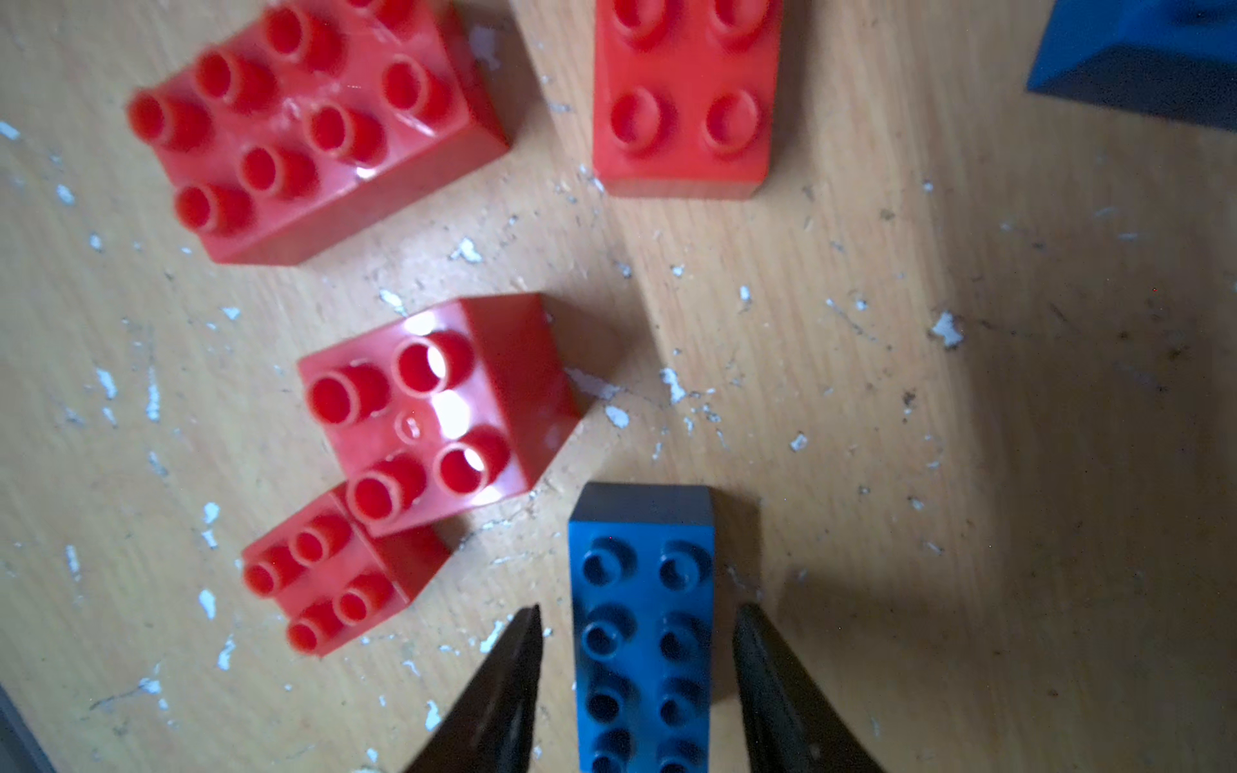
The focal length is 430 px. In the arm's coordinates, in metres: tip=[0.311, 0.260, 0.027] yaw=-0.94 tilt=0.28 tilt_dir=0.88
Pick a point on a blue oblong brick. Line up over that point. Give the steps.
Blue oblong brick: at (643, 670)
Going straight down, the gripper lands at: (629, 630)
Offset right in the image ~ 0.003 m
Offset up in the image ~ -0.010 m
Image right, in the arm's axes = (cos(yaw), sin(yaw)) = (cos(-0.94), sin(-0.94)) = (0.590, -0.808)
Image up, in the arm's axes = (-sin(yaw), cos(yaw)) = (0.808, 0.590)
Move = offset right * image right + offset up * image up = 0.003 * (0.590, -0.808) + (-0.010) * (0.808, 0.590) = (-0.006, -0.008) m
New position = tip + move = (0.311, 0.260) + (-0.006, -0.008) = (0.305, 0.252) m
Length of the move = sqrt((-0.006)**2 + (-0.008)**2) = 0.010 m
Lined up to begin with (within 0.02 m)? 0.010 < 0.02, so yes
